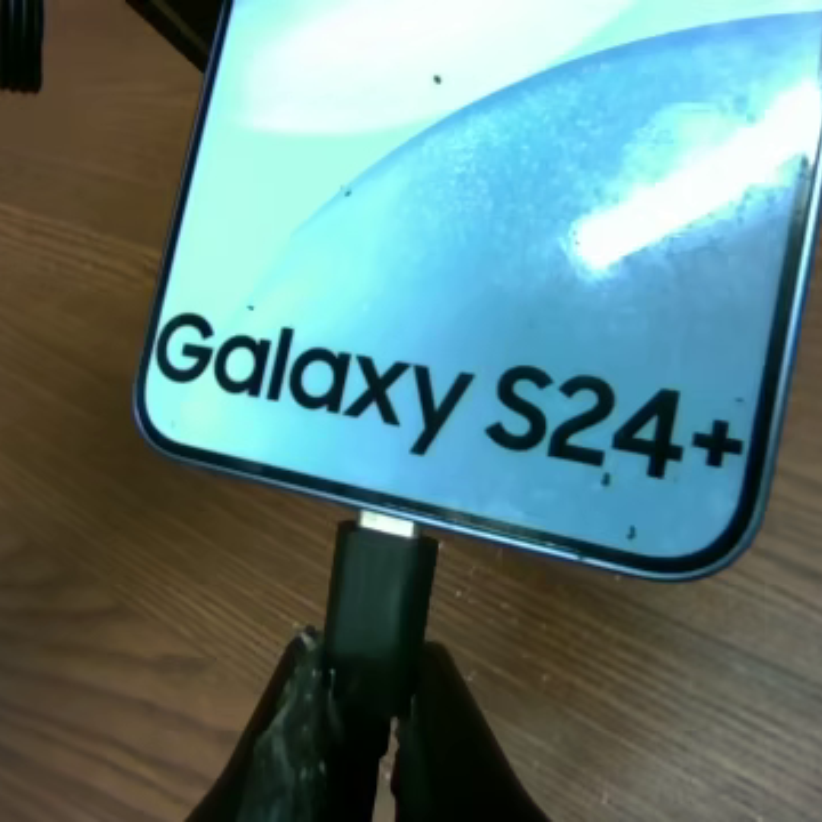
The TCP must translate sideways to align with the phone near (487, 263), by 10 mm to the right.
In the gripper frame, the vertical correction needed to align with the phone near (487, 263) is 52 mm up.
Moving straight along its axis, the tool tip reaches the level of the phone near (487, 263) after 8 mm.
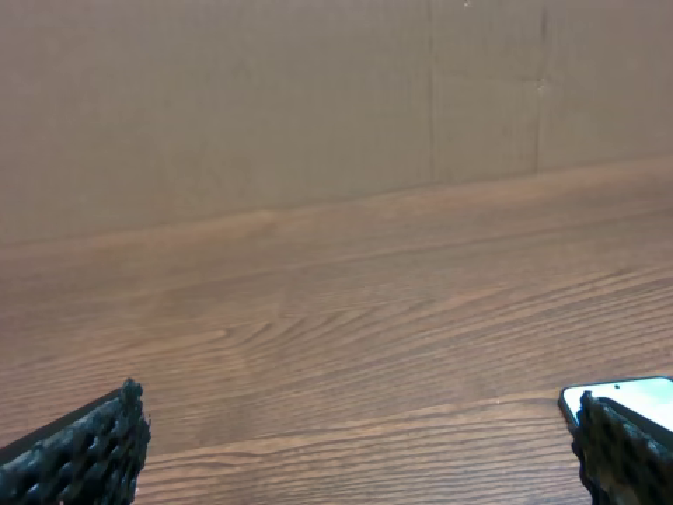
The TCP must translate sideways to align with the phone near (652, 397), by 180 mm to the right.
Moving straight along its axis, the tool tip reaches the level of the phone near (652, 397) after 144 mm.
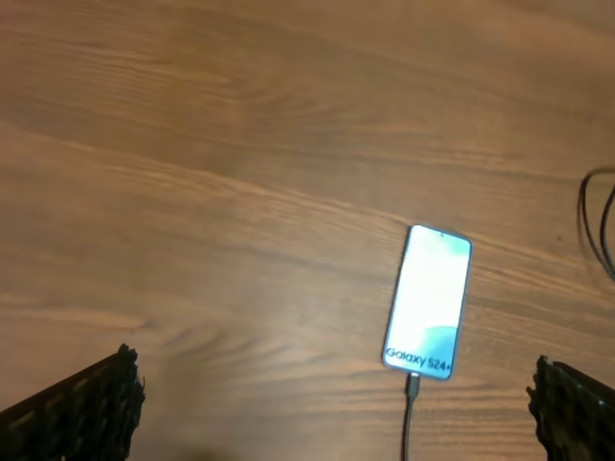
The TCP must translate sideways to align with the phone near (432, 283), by 100 mm to the right.
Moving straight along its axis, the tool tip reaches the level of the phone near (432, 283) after 314 mm.
